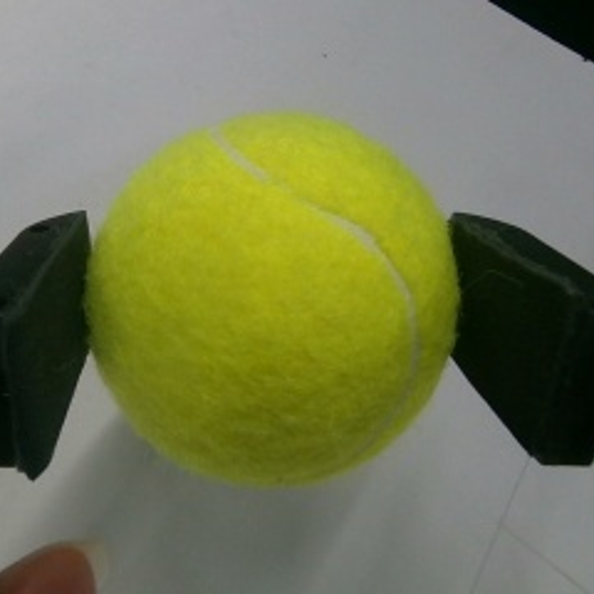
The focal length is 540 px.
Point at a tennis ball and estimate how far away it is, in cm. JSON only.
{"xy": [273, 295], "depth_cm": 8.1}
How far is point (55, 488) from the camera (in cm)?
13.8
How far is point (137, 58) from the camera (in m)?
0.222
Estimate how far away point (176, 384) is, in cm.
8.8
